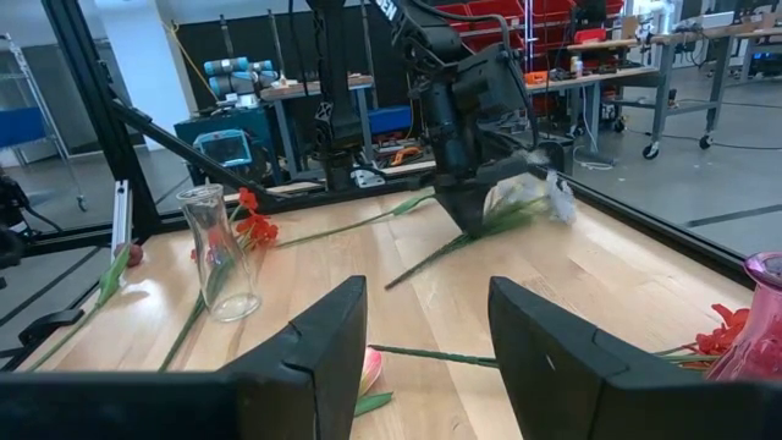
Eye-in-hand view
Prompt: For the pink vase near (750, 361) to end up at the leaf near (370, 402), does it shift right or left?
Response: Left.

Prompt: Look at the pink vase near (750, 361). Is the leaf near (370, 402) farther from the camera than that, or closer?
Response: Farther.

